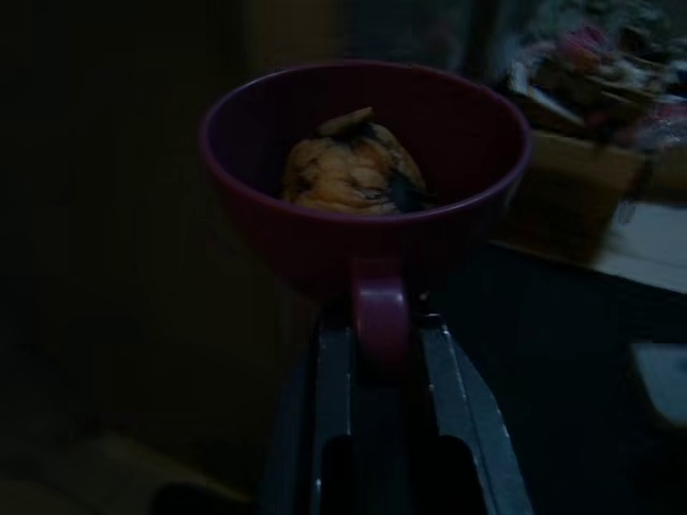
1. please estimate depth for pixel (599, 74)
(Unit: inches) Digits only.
41.0
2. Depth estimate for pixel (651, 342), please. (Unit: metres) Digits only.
1.002
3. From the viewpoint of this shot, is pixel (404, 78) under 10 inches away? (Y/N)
Y.
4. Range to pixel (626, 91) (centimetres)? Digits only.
101.2
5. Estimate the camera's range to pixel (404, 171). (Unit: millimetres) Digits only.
146
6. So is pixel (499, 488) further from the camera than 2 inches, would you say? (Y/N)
Y.
